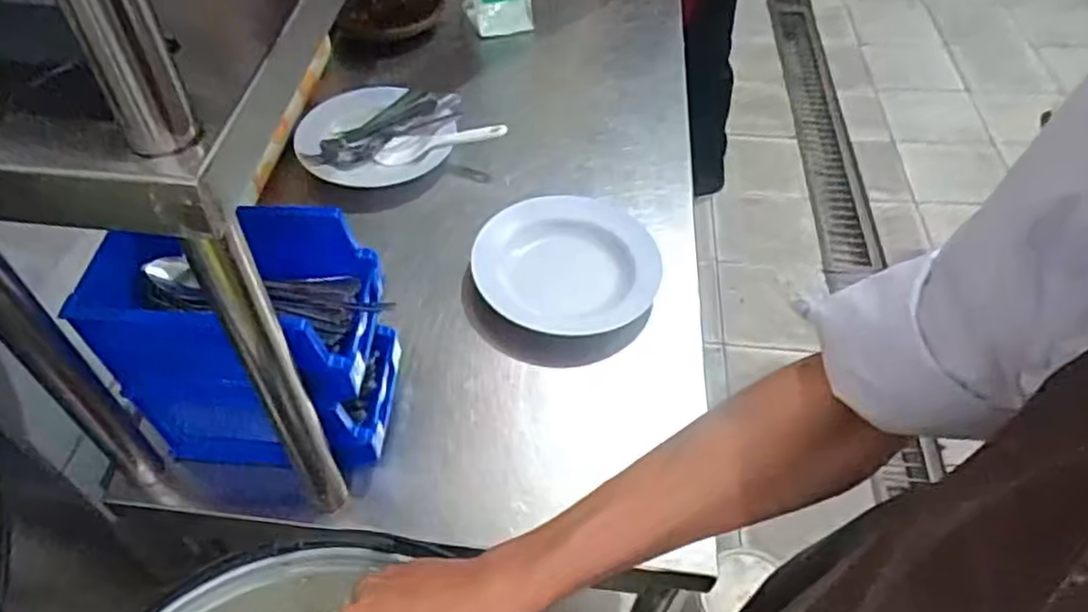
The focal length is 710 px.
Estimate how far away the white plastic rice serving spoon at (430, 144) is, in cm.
101.1
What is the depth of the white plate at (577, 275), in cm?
86.9
